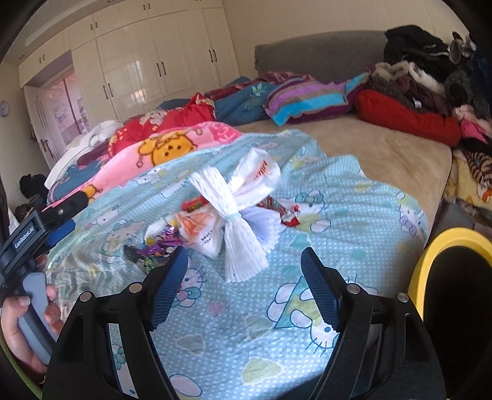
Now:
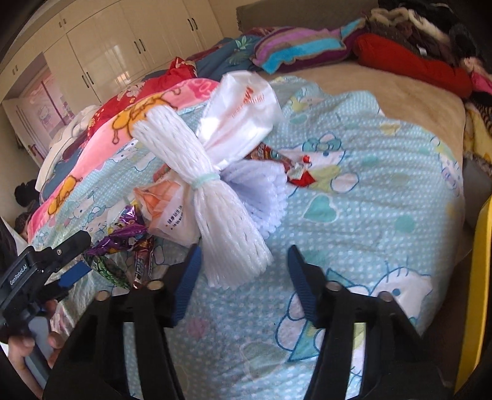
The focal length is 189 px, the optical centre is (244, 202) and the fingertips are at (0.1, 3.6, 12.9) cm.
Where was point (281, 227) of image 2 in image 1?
[274, 250]
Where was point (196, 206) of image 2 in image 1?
[226, 231]
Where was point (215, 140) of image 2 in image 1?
[239, 192]
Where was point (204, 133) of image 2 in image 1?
[233, 186]
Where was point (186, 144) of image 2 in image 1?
[225, 194]
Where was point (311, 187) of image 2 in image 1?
[297, 227]
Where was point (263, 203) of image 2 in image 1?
[265, 235]
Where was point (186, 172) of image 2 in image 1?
[223, 211]
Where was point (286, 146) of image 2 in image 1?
[284, 196]
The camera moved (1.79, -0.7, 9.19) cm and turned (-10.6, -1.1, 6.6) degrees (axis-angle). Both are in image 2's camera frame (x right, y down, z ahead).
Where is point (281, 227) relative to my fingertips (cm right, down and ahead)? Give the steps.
Same point in image 1: (274, 250)
Lens distortion: too large to triangulate
Estimated depth ≈ 15.0 cm
Right of the camera = (x − centre x) × depth ÷ focal length = (281 − 244) × 15.0 ÷ 189 = 2.9 cm
Down from the camera = (y − centre y) × depth ÷ focal length = (227 − 202) × 15.0 ÷ 189 = 2.0 cm
Offset = (right, down, depth) − fingertips = (2.9, 2.0, 15.0) − (0.1, 3.6, 12.9) = (2.8, -1.6, 2.1) cm
Between the fingers? no
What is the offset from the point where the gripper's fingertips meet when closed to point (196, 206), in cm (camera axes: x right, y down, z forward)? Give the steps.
Same point in image 1: (226, 231)
Lens distortion: small
With the camera's turn undone = (226, 231) rotated by (10.6, 1.1, -6.6) degrees = (231, 198)
Disparity in x = 231 − 196 = 35 px
Pixels from centre = 231 − 244 = -13 px
Depth = (focal length × move right − pixels from centre × move ahead) ÷ disparity = (189 × 1.79 − (-13) × 9.19) ÷ 35 = (338.31 − (-119.47)) ÷ 35 = 457.78 ÷ 35 = 13.1 cm
Right of the camera = (x − centre x) × depth ÷ focal length = (196 − 244) × 13.1 ÷ 189 = -3.3 cm
Down from the camera = (y − centre y) × depth ÷ focal length = (206 − 202) × 13.1 ÷ 189 = 0.3 cm
Offset = (right, down, depth) − fingertips = (-3.3, 0.3, 13.1) − (0.1, 3.6, 12.9) = (-3.4, -3.3, 0.2) cm
Between the fingers? no
